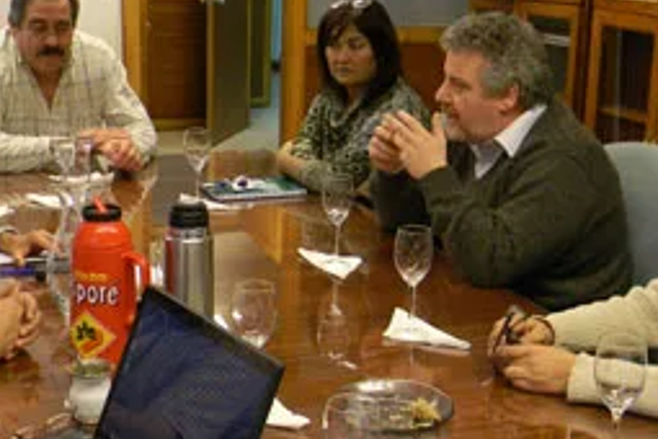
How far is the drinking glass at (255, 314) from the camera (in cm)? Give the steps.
Opposite edges: (257, 278), (257, 348)
Physical size ≈ 10.5 cm
Size in pixels = 348 - 278 = 70 px
Focal length ≈ 1210 px
Depth = focal length × physical size / size in pixels = 1210 × 10.5 / 70 = 181.5 cm
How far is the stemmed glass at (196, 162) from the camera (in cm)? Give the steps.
Opposite edges: (197, 127), (197, 198)
Physical size ≈ 18.3 cm
Size in pixels = 198 - 127 = 71 px
Depth = focal length × physical size / size in pixels = 1210 × 18.3 / 71 = 311.9 cm
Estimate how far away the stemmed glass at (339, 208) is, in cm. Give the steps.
Opposite edges: (348, 177), (334, 255)
Physical size ≈ 16.6 cm
Size in pixels = √((348 - 334)² + (255 - 177)²) = 79 px
Depth = focal length × physical size / size in pixels = 1210 × 16.6 / 79 = 254.3 cm
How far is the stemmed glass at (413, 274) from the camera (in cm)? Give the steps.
Opposite edges: (413, 225), (413, 316)
Physical size ≈ 15.9 cm
Size in pixels = 316 - 225 = 91 px
Depth = focal length × physical size / size in pixels = 1210 × 15.9 / 91 = 211.4 cm
